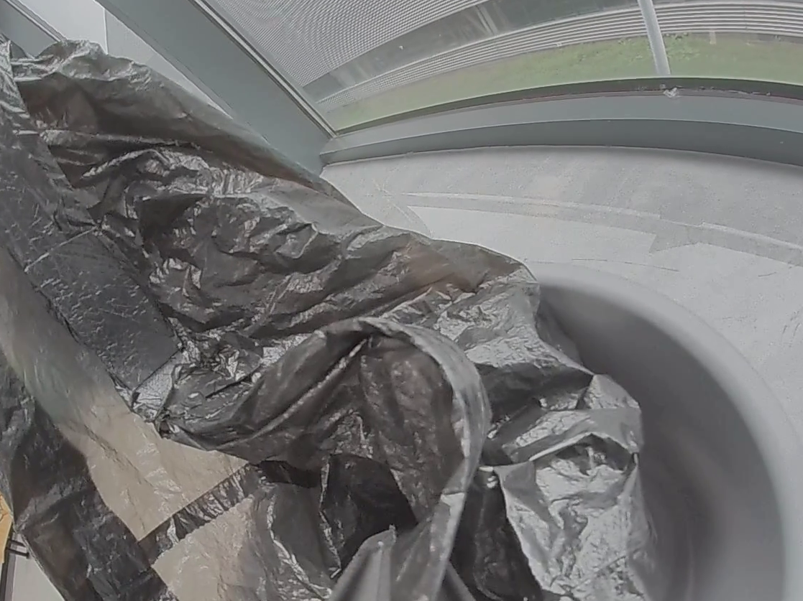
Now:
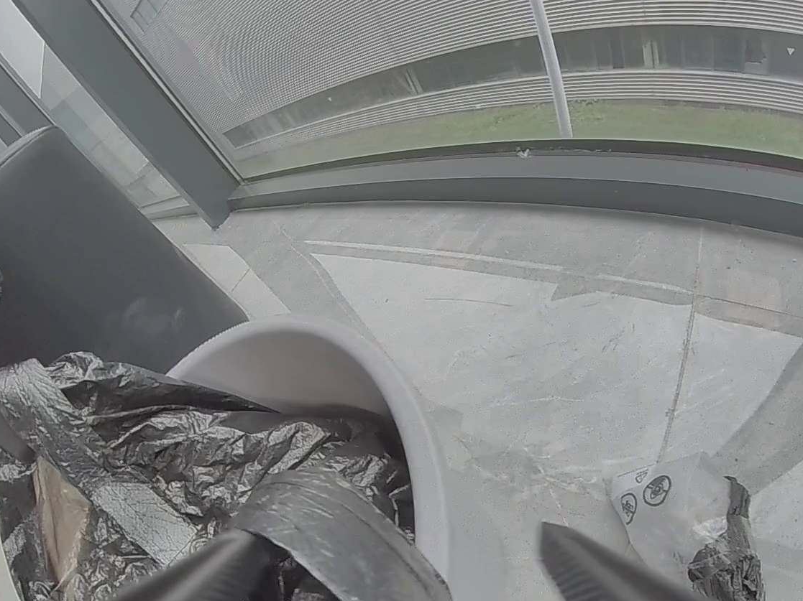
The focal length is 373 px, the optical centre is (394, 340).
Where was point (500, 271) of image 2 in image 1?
[658, 229]
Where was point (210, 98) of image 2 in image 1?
[290, 49]
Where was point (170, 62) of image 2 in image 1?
[243, 15]
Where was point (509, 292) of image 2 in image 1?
[671, 255]
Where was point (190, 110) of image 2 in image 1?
[268, 65]
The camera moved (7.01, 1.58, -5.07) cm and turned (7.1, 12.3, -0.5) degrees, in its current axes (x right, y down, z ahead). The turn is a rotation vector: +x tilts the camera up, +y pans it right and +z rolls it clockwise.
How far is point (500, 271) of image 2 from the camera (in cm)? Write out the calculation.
In image 1: (658, 229)
Lens distortion: too large to triangulate
Depth by eye ≈ 45.5 cm
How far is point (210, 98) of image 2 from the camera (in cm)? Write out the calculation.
In image 1: (290, 49)
Lens distortion: too large to triangulate
Depth by eye ≈ 75.1 cm
